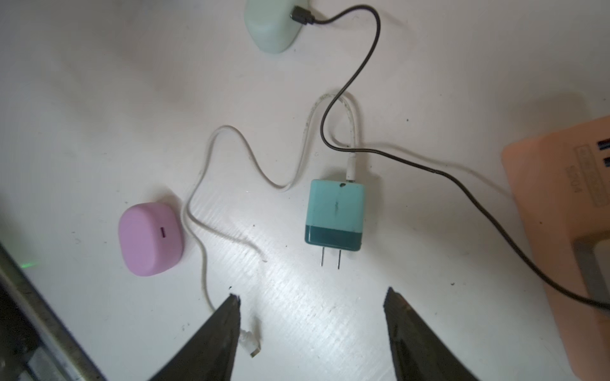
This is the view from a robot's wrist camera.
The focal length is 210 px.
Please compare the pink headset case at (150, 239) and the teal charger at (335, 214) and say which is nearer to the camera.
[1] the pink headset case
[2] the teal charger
[2] the teal charger
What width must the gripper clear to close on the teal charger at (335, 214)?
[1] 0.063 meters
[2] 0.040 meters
[2] 0.040 meters
